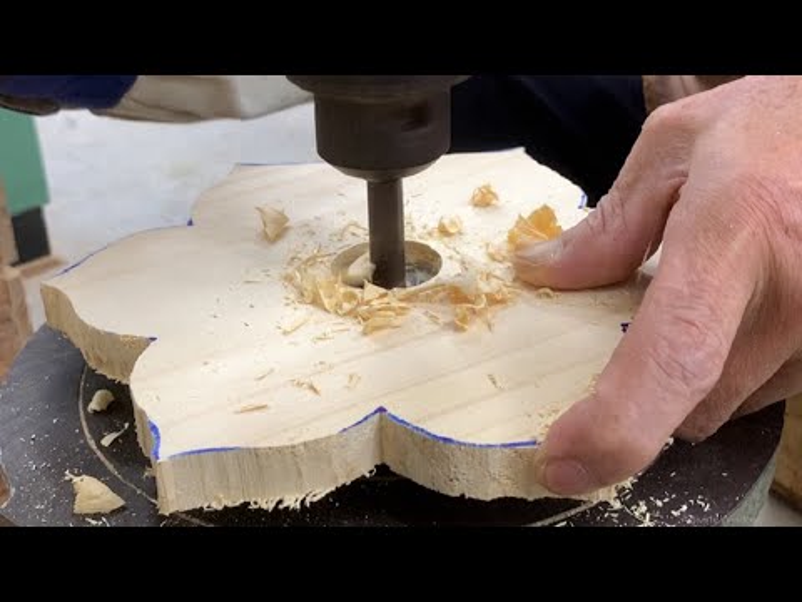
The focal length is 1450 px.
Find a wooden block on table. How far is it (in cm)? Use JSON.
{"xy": [318, 357], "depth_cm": 49.9}
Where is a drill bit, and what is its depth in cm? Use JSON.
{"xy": [386, 233], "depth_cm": 53.6}
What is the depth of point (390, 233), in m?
0.536
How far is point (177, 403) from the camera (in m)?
0.478
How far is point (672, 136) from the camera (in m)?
0.530
